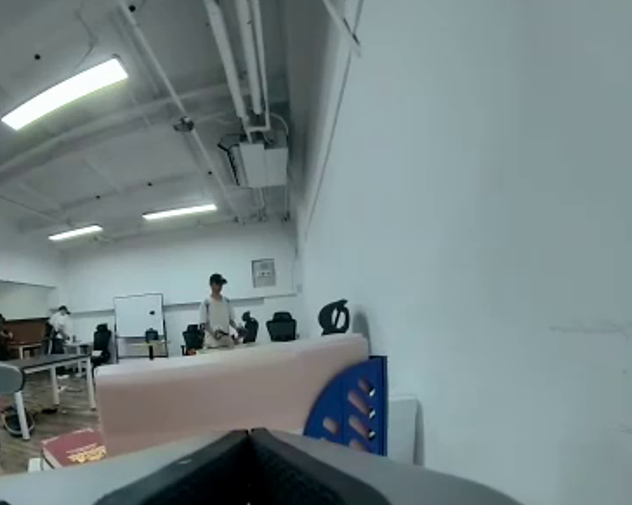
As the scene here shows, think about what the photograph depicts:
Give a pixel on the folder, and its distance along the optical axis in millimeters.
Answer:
(217,391), 160 millimeters

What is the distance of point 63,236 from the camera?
377.8 cm

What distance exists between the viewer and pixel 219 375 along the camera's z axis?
16.3cm

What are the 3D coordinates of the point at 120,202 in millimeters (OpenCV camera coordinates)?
(-3652, -1123, 4181)

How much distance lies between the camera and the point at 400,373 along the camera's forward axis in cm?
90.5

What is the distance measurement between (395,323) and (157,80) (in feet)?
10.58

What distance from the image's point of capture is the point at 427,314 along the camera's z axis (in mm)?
742

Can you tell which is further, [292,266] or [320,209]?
[292,266]

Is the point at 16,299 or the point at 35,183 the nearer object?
the point at 35,183

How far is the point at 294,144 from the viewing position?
11.109 ft

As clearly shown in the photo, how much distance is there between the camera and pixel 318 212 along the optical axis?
2.56m

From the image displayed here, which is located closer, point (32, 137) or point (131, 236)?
point (32, 137)

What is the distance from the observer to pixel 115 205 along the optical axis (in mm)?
4245

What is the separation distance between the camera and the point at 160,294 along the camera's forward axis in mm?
4748

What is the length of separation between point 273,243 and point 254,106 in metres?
3.58

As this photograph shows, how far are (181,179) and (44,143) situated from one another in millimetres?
2214

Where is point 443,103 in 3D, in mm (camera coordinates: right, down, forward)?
(308, -352, 592)
